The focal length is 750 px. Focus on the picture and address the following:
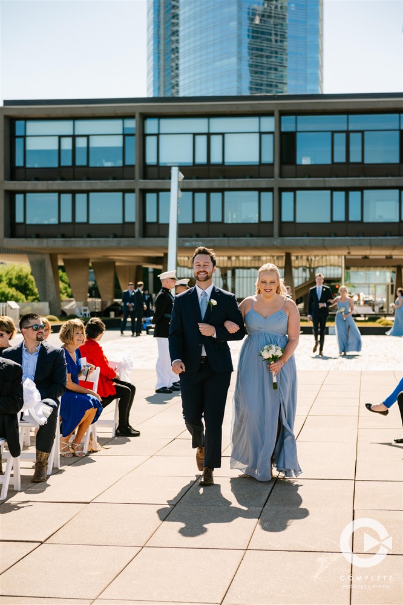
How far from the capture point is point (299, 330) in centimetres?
728

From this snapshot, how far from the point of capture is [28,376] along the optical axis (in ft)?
24.4

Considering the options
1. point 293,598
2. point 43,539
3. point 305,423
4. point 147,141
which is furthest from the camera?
point 147,141

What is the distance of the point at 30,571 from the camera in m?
4.75

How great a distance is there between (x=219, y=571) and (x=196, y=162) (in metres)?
40.7

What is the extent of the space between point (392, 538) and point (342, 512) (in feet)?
2.36

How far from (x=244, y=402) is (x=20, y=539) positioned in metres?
2.56

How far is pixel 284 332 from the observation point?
7.25 metres

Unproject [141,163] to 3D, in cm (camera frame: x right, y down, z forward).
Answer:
(-351, -821, 4431)

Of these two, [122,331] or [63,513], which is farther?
[122,331]

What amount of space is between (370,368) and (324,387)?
398 cm

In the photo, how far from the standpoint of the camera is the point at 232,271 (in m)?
53.1

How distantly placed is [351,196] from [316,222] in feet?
8.18

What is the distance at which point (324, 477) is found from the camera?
716 centimetres

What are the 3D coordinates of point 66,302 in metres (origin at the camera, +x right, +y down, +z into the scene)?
(-9.92, -0.02, 55.50)

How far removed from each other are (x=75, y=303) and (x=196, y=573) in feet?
161

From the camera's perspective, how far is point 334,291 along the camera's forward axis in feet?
170

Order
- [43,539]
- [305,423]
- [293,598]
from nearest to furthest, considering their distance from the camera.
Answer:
[293,598], [43,539], [305,423]

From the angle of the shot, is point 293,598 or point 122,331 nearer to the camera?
point 293,598

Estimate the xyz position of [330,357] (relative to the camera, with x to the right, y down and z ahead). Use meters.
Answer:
(3.64, 1.54, 21.20)

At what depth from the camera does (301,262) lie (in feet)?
169

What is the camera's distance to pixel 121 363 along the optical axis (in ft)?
31.9

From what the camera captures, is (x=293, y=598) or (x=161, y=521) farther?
(x=161, y=521)
